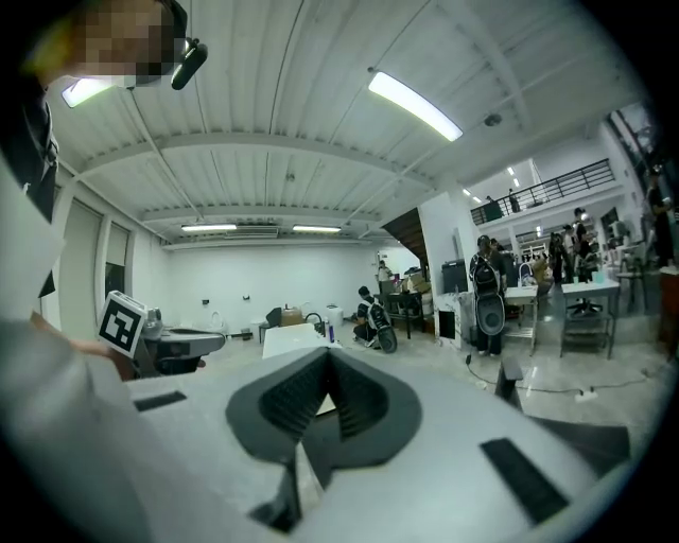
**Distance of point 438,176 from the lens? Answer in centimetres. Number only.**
235.2

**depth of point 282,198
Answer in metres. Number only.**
2.810

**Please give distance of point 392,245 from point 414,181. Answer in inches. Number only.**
149.3

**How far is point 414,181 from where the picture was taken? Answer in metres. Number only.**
2.284

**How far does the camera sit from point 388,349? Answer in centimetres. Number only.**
231.3

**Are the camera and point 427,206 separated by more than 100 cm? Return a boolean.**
true

